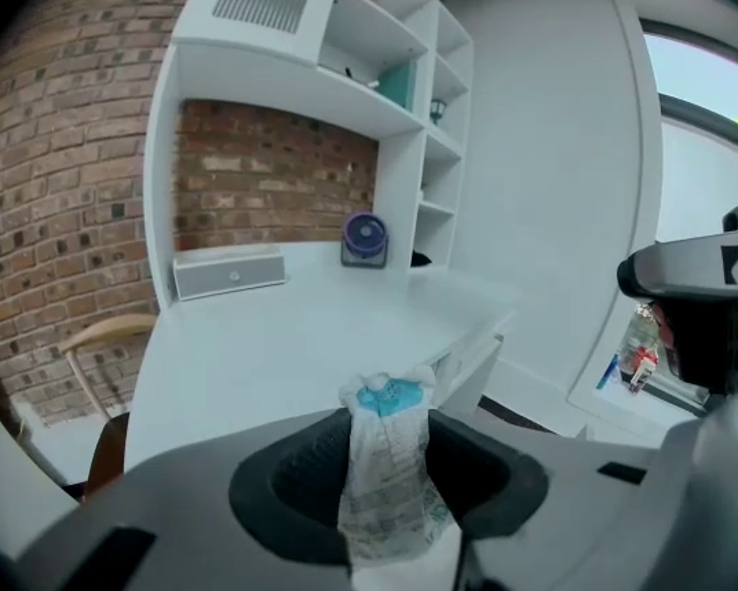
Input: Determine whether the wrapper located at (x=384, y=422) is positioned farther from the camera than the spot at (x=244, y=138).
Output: no
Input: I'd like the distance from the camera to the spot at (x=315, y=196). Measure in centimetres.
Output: 74.6
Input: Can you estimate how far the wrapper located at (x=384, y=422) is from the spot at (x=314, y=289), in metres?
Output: 0.416
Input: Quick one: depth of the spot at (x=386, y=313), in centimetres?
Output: 38.4
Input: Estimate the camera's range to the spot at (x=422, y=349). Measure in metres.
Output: 0.280
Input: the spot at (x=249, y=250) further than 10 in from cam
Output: yes
